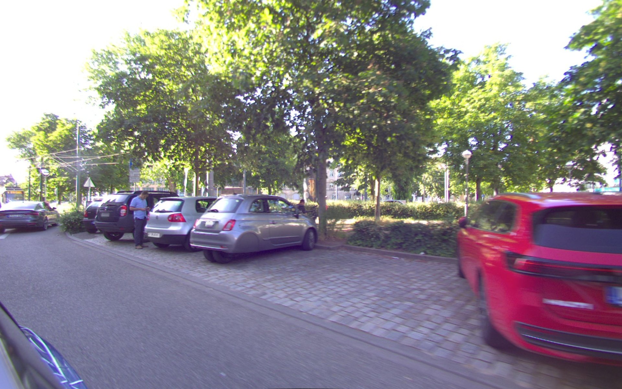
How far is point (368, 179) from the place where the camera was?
74.3ft

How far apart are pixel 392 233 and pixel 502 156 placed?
18922 mm

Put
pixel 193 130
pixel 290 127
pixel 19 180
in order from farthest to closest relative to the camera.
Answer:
pixel 19 180 → pixel 193 130 → pixel 290 127

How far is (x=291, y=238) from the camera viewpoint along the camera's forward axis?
8.03 meters

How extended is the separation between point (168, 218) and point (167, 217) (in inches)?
2.0

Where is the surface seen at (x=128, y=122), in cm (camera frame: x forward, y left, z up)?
(1230, 677, 264)

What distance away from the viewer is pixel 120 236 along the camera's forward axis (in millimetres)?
11376

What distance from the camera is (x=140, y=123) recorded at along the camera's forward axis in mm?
12461

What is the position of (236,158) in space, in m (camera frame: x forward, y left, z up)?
(13.44, 2.92, 1.43)

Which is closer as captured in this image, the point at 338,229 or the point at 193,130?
the point at 338,229

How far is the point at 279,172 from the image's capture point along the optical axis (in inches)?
1706

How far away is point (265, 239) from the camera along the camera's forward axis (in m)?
7.33

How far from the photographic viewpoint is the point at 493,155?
22.3 metres

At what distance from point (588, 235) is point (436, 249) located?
5.53 meters

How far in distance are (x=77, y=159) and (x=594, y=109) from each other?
50.0 metres

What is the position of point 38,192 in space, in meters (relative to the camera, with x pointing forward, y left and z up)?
(52.29, 43.37, 0.22)

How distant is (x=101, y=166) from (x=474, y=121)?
50.9 m

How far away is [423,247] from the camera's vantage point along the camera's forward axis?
7836 mm

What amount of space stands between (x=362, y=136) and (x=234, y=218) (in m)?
6.17

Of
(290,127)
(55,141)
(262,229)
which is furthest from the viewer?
(55,141)

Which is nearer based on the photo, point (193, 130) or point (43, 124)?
point (193, 130)

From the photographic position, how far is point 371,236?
898 centimetres

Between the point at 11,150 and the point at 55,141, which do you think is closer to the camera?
the point at 55,141
